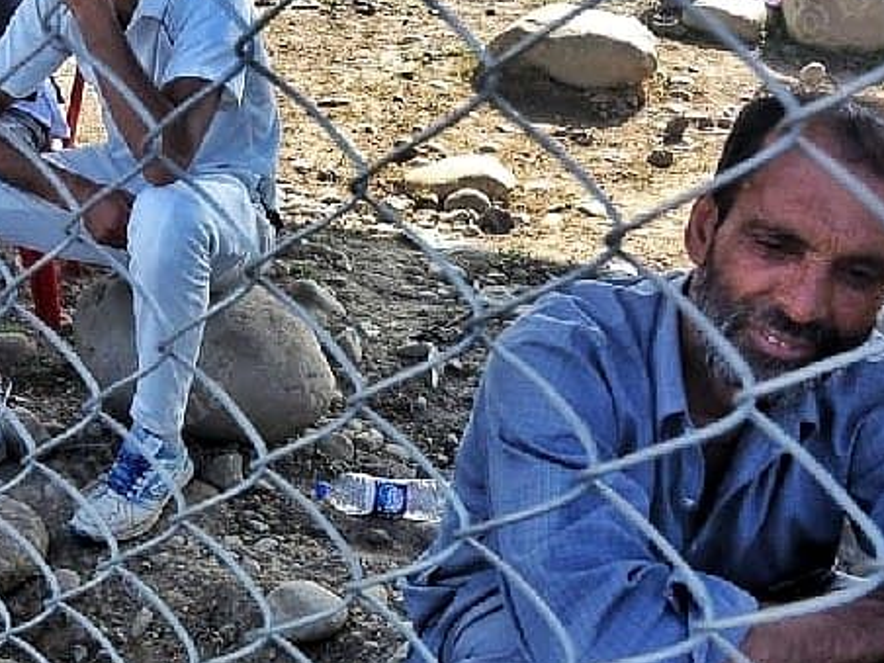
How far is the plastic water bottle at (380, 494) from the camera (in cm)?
318.8
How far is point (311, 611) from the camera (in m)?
2.71
